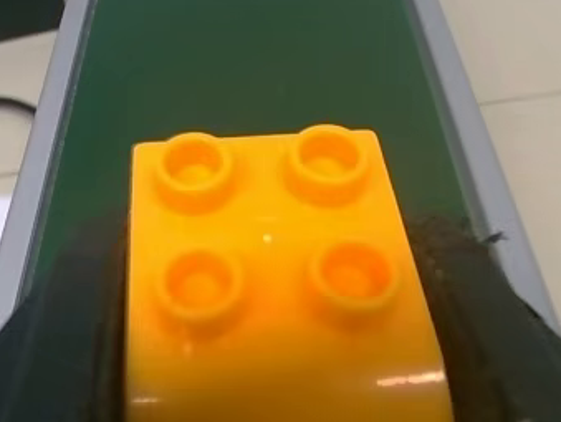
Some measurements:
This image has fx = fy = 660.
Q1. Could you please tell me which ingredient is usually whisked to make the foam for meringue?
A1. Egg whites

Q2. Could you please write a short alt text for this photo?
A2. A glossy orange-yellow studded toy brick seen close up above a dark green surface with grey edges.

Q3. depth from camera for the point at (348, 255)
Roughly is fine.
A3. 3 inches.

Q4. between the point at (492, 12) and the point at (108, 19) which is further from camera
A4. The point at (492, 12).

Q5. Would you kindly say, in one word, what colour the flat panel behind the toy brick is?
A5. Green

Q6. Tell me the distance between the camera and the orange-yellow studded block @ (283, 330). Roughly is fine.
A6. 3 inches.

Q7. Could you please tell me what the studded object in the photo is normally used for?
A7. It is normally used as a toy for building things by stacking pieces together.

